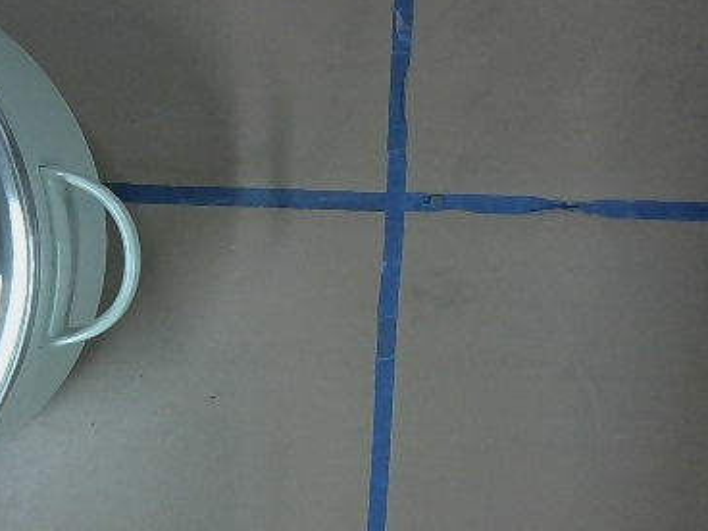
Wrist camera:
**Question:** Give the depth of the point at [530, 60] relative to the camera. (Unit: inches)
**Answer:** About 18.4 inches.

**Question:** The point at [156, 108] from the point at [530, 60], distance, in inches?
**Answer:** About 7.6 inches.

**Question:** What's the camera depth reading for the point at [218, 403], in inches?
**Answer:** About 18.7 inches.

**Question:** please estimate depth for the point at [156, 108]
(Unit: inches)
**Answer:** About 18.0 inches.

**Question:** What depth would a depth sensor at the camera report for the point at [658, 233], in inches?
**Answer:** About 19.0 inches.

